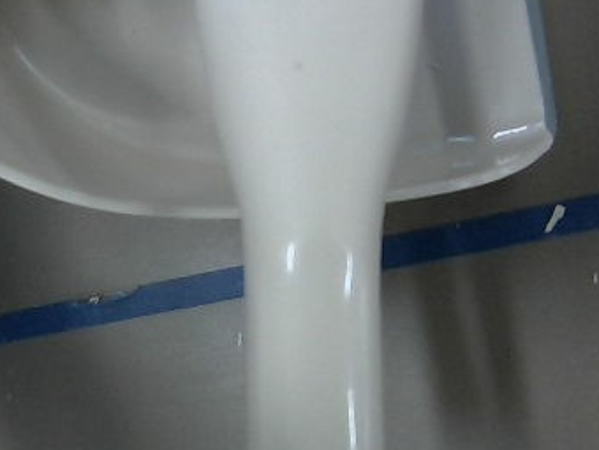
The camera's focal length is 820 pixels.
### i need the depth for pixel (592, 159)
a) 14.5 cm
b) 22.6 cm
b) 22.6 cm

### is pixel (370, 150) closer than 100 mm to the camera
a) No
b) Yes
a) No

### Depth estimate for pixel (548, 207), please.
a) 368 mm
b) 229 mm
b) 229 mm

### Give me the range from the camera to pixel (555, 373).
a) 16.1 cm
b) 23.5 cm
b) 23.5 cm

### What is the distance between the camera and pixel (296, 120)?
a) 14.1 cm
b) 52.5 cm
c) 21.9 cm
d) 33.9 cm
a) 14.1 cm

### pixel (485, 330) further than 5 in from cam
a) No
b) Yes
b) Yes

